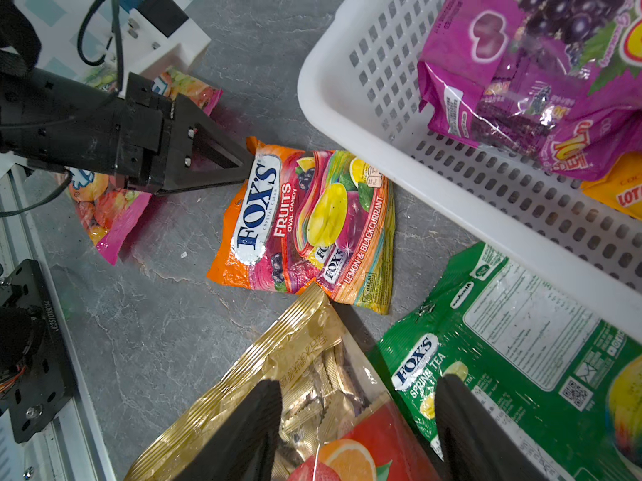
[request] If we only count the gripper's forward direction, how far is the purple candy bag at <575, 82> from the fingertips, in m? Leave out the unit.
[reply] 0.132
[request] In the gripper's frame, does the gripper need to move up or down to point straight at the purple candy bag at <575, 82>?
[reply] up
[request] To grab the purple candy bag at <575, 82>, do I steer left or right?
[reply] right
